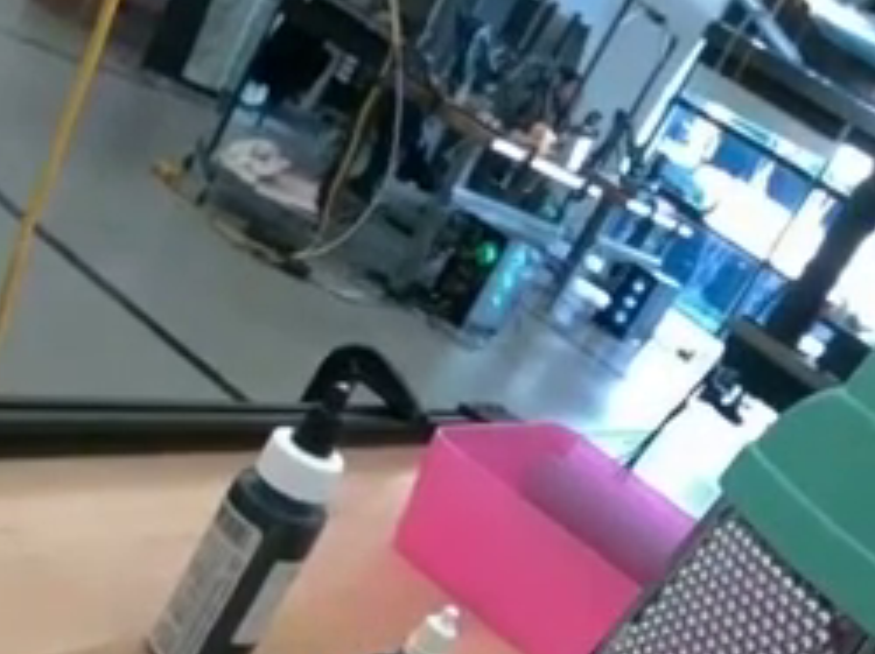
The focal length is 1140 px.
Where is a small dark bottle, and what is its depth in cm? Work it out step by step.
Location: (246, 564)
Opposite edges: (221, 509), (304, 554)
Size in pixels = √((304 − 221)² + (554 − 509)²) = 94 px
Real size ≈ 3.2 cm
Distance = focal length × real size / size in pixels = 1140 × 3.2 / 94 = 38.8 cm
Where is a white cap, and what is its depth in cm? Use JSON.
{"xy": [439, 641], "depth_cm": 46.1}
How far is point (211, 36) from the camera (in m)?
4.918
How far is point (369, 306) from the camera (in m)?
4.493
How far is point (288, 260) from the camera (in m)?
4.471
